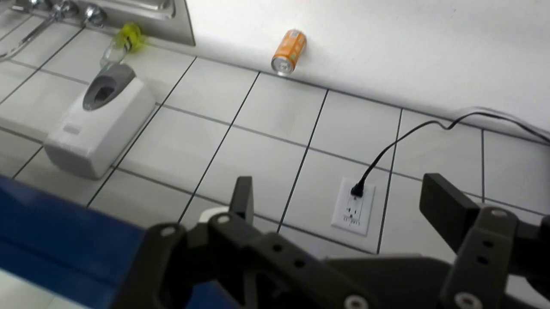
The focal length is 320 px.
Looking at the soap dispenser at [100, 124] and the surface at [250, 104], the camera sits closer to the soap dispenser at [100, 124].
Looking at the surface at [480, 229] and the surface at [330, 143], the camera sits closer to the surface at [480, 229].
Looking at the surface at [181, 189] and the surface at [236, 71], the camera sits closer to the surface at [181, 189].
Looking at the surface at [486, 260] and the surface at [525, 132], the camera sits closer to the surface at [486, 260].
